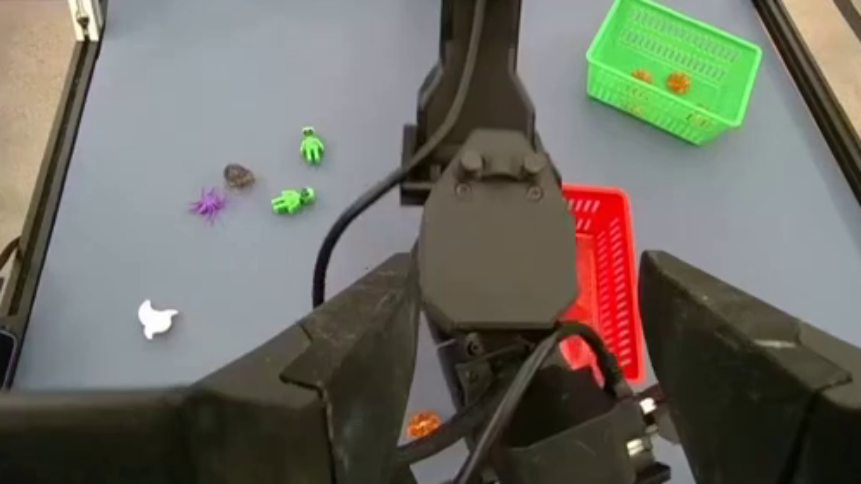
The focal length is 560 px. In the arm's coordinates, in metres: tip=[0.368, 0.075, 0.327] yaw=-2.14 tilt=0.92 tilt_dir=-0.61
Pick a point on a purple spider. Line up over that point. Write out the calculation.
Purple spider: pixel (206, 203)
Spot straight below the gripper: (479, 412)
Gap right in the picture ≈ -0.213 m
Gap up in the picture ≈ 0.198 m
Picture right, in the arm's axes = (cos(yaw), sin(yaw)) = (cos(-2.14), sin(-2.14)) = (-0.539, -0.842)
Picture up, in the arm's axes = (-sin(yaw), cos(yaw)) = (0.842, -0.539)
Move = gap right × picture right + gap up × picture up = -0.213 × (-0.539, -0.842) + 0.198 × (0.842, -0.539) = (0.282, 0.073) m
New position = tip + move = (0.368, 0.075) + (0.282, 0.073) = (0.650, 0.148) m
Distance to move = √(0.282² + 0.073²) = 0.291 m
Lined up to begin with (within 0.02 m)? 0.291 ≥ 0.02, so no
